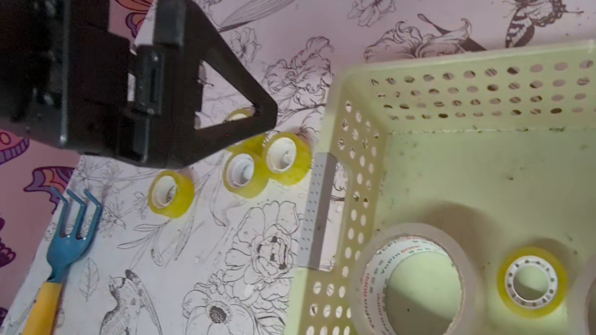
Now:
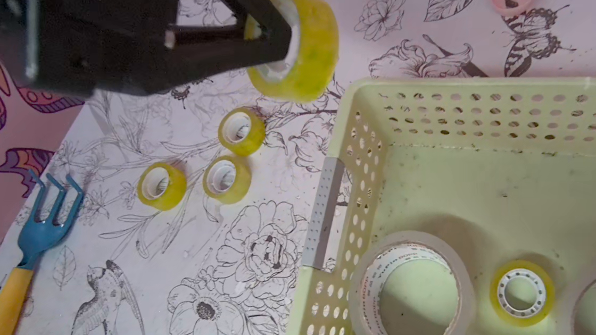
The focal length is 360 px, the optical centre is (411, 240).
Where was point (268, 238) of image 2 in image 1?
[273, 239]
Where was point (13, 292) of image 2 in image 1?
[45, 305]
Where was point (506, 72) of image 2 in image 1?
[508, 45]
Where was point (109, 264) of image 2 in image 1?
[128, 273]
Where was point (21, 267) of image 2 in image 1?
[51, 280]
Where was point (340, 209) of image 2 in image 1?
[337, 205]
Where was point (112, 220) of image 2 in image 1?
[128, 230]
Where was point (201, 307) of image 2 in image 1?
[214, 311]
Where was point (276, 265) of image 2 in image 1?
[282, 266]
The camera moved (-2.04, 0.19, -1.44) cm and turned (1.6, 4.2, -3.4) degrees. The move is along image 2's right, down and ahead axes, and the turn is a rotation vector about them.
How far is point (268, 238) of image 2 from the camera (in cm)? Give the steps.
In image 1: (273, 239)
Lens distortion: small
Corrected for the turn = (273, 239) rotated by (-1.6, -4.2, 3.4) degrees = (242, 240)
Shift in x = 242 - 268 = -26 px
Pixels from centre = 242 - 411 = -169 px
Depth = (focal length · move right - pixels from centre · move ahead) / shift = (360 · (-2.04) - (-169) · (-1.44)) / (-26) = (-734.4 - 243.36) / (-26) = -977.76 / (-26) = 37.6 cm
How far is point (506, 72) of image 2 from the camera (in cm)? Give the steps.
In image 1: (508, 45)
Lens distortion: small, but non-square pixels can throw off triangulation
Depth ≈ 35.2 cm
